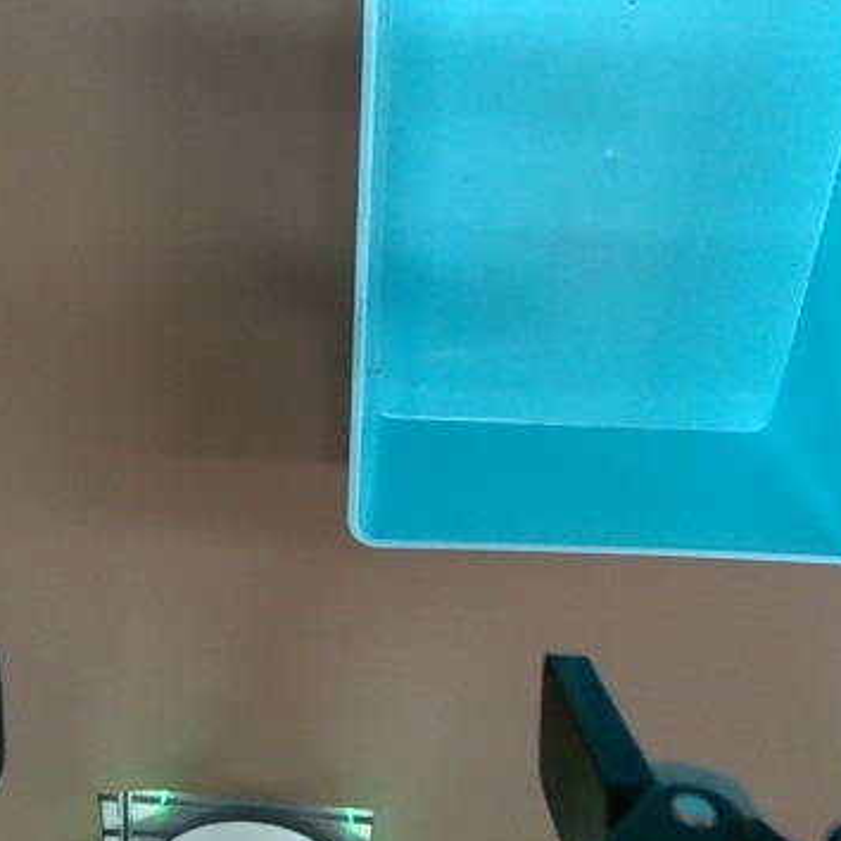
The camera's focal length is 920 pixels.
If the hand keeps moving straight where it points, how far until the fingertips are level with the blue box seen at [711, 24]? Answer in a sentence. The approach depth from the fingertips to the blue box is about 27.3 cm.
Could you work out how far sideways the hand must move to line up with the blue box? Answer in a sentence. With respect to the gripper tips, the lateral displacement of the blue box is 18.2 cm right.
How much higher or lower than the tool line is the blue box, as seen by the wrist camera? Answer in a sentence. In the gripper's frame, the blue box sits relative to its pointing line, up or down, at 17.4 cm up.
